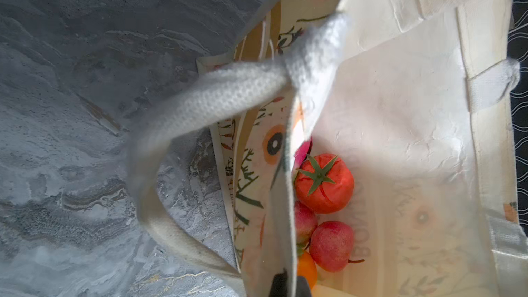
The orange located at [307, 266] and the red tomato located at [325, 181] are 98 mm apart.
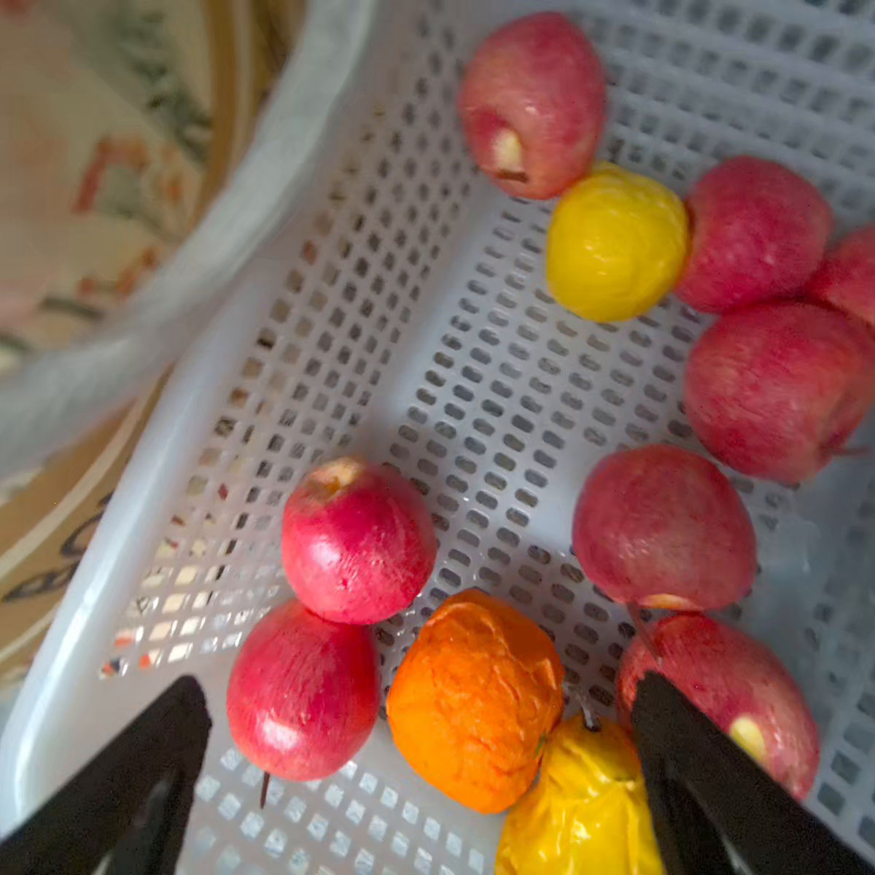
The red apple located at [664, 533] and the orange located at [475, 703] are 81 mm apart.
